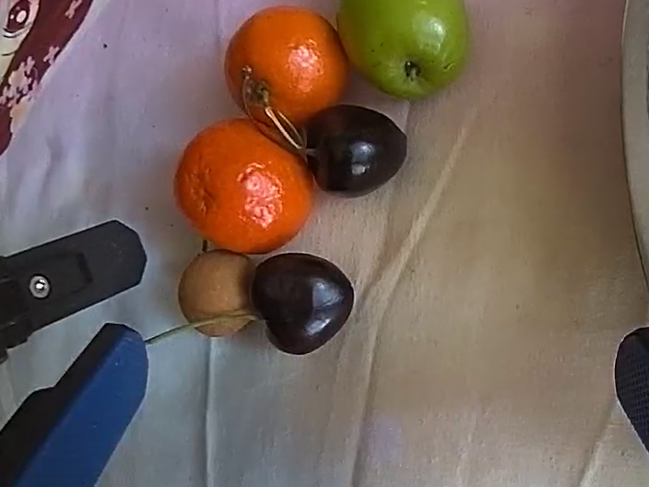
**What's the tangerine seen at (245,193)'s width? Roughly is fine.**
I'd put it at 0.04 metres.

**Depth to the small brown fruit seen at (215,284), please. Roughly is fine.**
About 0.16 metres.

**Width of the dark cherry seen at (301,296) greater than 0.055 metres? Reply YES or NO.**
NO.

